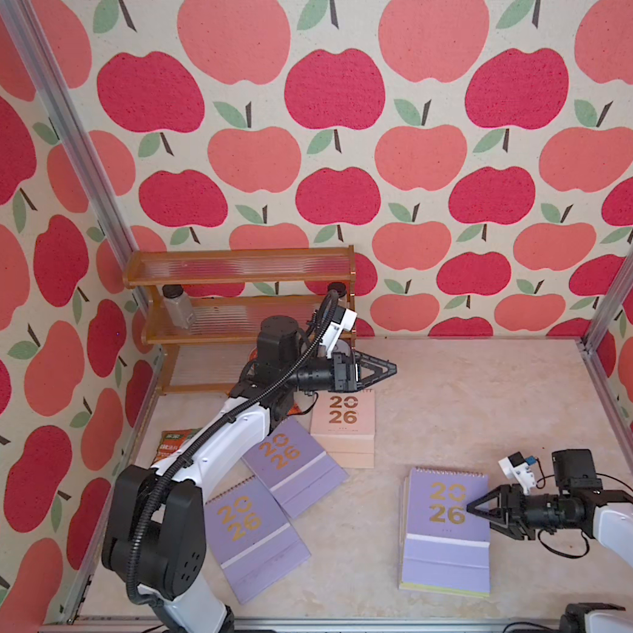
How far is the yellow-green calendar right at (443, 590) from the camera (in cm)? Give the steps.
Physical size ≈ 16.3 cm
Edges: (397, 585), (489, 594)
Apparent size = √((489 - 397)² + (594 - 585)²) = 92 px
Focal length ≈ 440 px
Depth = focal length × physical size / apparent size = 440 × 16.3 / 92 = 78.0 cm
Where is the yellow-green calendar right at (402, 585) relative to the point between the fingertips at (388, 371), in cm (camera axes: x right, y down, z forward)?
2.8, 38.3, 3.4
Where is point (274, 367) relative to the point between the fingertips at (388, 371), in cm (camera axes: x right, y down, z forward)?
-17.9, -0.4, -9.3
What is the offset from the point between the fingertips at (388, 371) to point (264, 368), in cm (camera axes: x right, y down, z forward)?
-19.6, -0.3, -8.4
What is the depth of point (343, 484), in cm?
96.0
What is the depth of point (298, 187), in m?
0.953
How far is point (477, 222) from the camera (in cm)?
102.1
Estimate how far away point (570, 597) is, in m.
0.817
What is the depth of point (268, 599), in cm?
81.9
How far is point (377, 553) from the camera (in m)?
0.867
